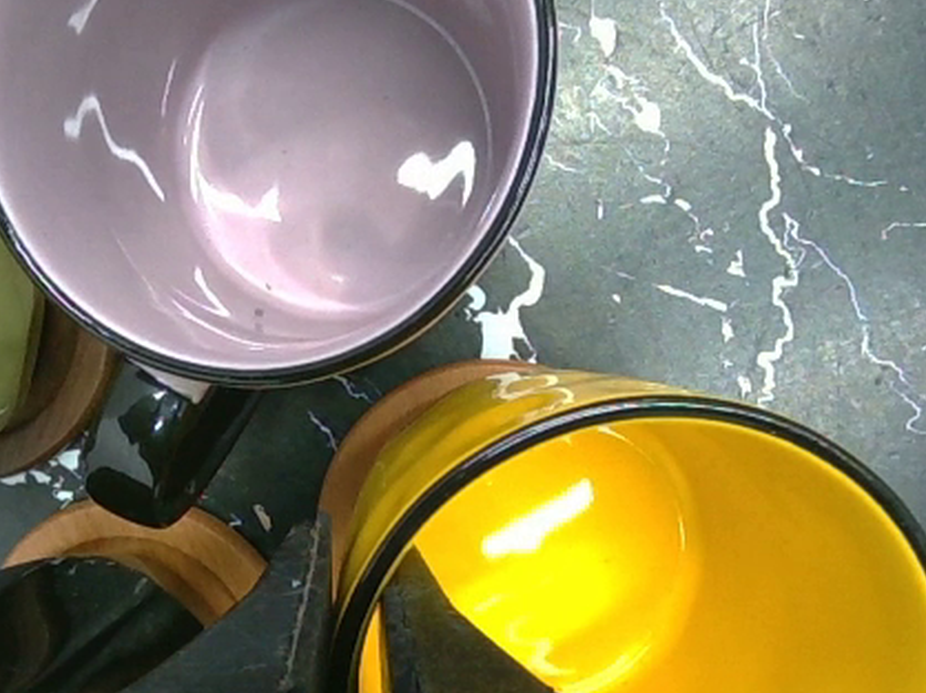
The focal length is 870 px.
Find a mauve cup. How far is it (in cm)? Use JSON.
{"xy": [260, 122], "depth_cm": 20.8}
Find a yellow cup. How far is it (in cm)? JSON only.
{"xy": [667, 550], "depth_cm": 17.3}
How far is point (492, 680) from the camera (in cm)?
8.3
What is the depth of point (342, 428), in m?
0.228
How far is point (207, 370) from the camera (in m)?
0.132
